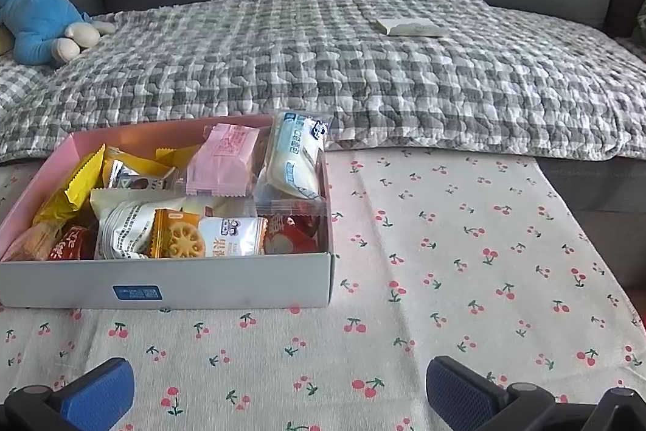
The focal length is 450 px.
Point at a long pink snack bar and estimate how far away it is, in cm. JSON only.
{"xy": [221, 170], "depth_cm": 27.8}
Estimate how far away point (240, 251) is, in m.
0.284
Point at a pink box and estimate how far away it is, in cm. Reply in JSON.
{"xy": [268, 279], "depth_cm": 27.1}
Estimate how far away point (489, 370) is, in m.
0.242
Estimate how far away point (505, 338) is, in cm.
25.8
